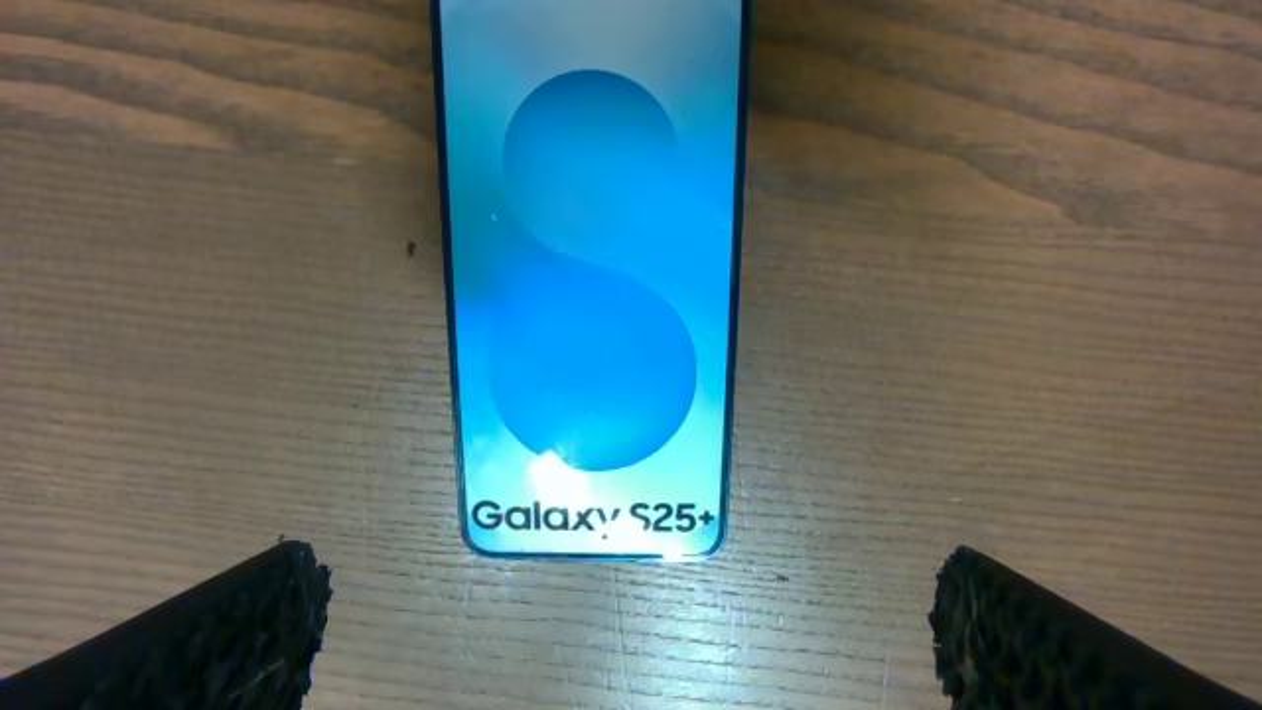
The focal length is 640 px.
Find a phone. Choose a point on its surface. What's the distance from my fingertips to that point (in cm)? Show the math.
Where the fingertips would meet: at (629, 582), depth ≈ 9.5 cm
Phone: at (588, 87), depth ≈ 15.2 cm
Ahead = object depth − fingertip depth = 15.2 − 9.5 = 5.7 cm
Right of the fingertips ≈ -1.0 cm
Down from the fingertips ≈ -9.7 cm
Straight-line distance = √(ahead² + right² + down²) = √(5.7² + (-1.0)² + (-9.7)²) = 11.3 cm
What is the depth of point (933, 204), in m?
0.170
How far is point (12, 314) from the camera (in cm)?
17.1
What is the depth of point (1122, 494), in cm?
19.0
